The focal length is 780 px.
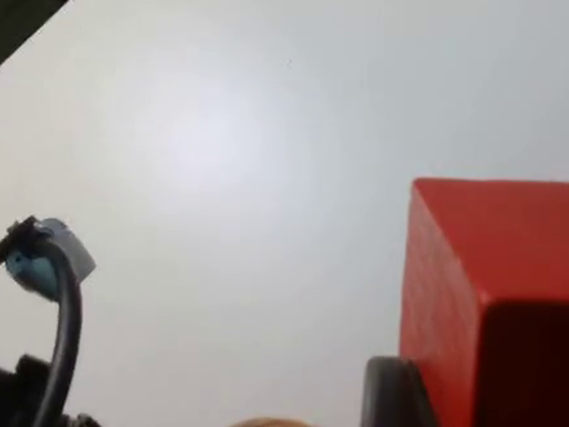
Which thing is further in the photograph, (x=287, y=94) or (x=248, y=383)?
(x=287, y=94)

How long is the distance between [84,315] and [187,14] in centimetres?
25.5

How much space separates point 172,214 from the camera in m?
0.57

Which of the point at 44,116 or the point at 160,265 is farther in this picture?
the point at 44,116

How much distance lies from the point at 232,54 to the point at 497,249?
53.3 cm

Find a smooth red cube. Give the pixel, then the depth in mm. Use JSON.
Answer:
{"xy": [565, 324], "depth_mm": 80}

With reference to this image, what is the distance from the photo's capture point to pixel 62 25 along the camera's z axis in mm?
678

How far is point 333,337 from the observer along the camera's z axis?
0.49 m

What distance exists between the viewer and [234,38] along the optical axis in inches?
24.17

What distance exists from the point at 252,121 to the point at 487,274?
498 mm

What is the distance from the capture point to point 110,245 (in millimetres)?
573

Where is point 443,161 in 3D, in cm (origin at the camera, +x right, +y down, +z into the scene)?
(10.4, -3.4, 51.8)

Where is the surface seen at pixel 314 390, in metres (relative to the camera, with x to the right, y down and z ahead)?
(0.018, 0.109, 0.485)

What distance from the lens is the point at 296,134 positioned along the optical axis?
0.56 m

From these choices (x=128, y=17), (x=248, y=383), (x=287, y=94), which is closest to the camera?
(x=248, y=383)

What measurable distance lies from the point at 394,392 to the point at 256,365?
1.334ft

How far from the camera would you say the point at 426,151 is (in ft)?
1.72

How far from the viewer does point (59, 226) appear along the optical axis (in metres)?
0.32
